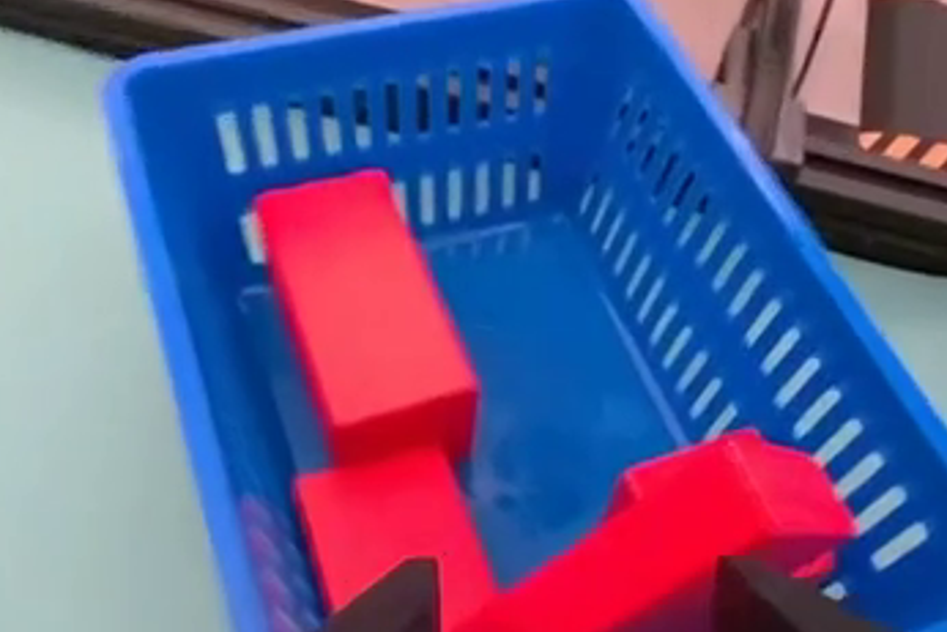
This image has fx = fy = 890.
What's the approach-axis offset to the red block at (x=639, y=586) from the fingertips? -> 0.9 centimeters
